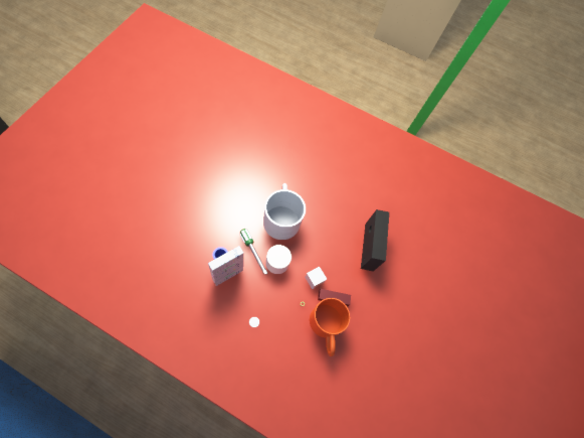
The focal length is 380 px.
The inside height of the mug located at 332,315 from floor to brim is 63 millimeters.
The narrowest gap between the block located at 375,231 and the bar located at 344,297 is 74 millimeters.
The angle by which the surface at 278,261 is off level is 1 deg.
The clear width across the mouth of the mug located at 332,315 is 70 millimeters.
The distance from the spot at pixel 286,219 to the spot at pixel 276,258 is 127 millimeters.
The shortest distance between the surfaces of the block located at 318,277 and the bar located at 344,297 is 10 millimeters.
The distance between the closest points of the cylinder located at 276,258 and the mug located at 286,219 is 31 millimeters.
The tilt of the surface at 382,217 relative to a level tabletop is 0 deg.
